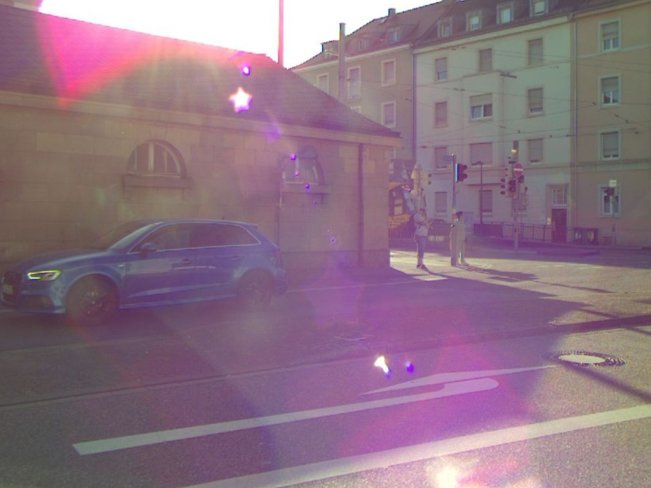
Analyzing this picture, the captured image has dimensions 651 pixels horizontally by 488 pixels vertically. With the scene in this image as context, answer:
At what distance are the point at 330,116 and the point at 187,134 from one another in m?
4.56

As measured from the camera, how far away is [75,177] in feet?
48.9

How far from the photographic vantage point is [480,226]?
45.8 meters

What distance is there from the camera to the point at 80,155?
14943mm

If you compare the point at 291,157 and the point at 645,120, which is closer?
the point at 291,157

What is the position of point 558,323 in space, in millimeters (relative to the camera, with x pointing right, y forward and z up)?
(2985, 9468, -967)

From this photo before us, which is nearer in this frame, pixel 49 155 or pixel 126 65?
pixel 49 155

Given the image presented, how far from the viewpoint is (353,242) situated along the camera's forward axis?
2055 centimetres

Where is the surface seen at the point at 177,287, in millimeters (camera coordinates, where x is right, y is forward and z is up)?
(-2161, 10708, -606)

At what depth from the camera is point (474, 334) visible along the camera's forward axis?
28.1 feet

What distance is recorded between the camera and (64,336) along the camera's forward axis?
28.2 ft

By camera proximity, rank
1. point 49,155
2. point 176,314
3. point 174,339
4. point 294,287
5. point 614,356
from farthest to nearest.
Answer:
point 49,155 → point 294,287 → point 176,314 → point 174,339 → point 614,356

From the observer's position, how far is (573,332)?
8.83 m

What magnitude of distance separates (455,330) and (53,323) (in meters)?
5.14

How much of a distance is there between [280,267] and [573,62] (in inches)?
1649

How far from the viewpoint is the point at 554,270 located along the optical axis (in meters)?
18.9

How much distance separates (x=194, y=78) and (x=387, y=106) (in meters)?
44.0

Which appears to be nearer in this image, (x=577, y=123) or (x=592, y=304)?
(x=592, y=304)

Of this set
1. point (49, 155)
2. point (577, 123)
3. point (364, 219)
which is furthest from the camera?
point (577, 123)

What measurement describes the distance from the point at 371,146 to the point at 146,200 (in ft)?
24.0

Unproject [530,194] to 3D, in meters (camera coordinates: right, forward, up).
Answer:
(14.23, 50.69, 3.30)

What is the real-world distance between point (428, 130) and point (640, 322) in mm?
48549

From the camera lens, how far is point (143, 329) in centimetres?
922
